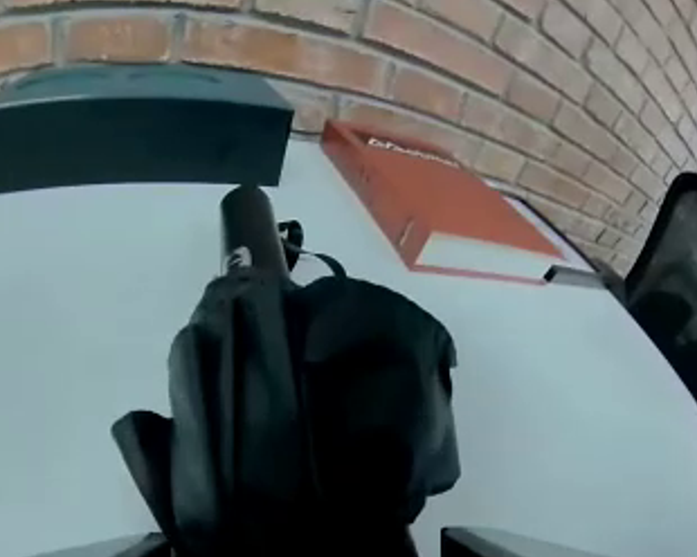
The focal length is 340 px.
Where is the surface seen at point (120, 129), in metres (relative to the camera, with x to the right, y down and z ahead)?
(-0.160, -0.120, 0.219)

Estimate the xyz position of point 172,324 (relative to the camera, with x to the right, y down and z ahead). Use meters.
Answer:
(-0.086, 0.019, 0.151)

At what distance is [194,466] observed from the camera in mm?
75

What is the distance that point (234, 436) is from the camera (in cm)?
7.9

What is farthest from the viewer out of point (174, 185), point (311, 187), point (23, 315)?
point (311, 187)

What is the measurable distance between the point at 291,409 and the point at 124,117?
250 millimetres

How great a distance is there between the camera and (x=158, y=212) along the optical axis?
22.3 centimetres

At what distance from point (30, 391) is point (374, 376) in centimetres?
14.0

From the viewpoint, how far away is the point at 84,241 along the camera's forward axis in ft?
0.587

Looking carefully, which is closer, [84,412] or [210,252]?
[84,412]

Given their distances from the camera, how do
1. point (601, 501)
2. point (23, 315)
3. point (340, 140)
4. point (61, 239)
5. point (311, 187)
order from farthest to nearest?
point (340, 140) → point (311, 187) → point (61, 239) → point (601, 501) → point (23, 315)

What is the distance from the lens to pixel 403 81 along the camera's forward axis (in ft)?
1.447

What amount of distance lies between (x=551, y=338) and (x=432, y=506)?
0.197 metres

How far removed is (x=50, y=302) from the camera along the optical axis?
13.7 cm

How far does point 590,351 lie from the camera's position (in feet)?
0.881

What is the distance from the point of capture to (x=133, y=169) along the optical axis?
24.1 centimetres

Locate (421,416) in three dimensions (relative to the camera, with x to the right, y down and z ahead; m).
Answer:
(0.022, 0.038, 0.091)

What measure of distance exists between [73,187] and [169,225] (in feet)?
0.335

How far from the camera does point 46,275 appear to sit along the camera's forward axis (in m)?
0.149

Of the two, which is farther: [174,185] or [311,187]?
[311,187]

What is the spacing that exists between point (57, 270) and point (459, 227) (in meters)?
0.272

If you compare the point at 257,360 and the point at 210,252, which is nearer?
the point at 257,360

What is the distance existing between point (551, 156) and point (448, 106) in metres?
0.265
